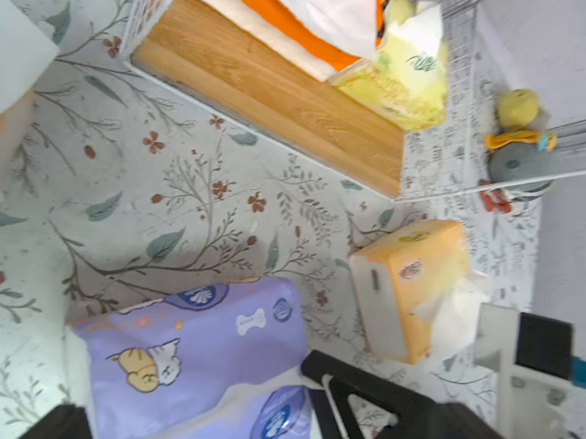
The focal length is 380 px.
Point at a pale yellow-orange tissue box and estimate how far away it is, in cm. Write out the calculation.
Pixel: (404, 272)
Edges: (359, 306), (456, 283)
Size in the image = √((456 − 359)² + (306 − 283)²) = 100 px
Physical size ≈ 9.9 cm
Distance = focal length × physical size / size in the image = 380 × 9.9 / 100 = 37.6 cm
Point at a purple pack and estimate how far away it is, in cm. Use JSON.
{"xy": [199, 342], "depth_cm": 21.5}
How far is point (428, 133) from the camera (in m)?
0.475
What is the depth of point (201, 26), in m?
0.280
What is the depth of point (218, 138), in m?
0.296
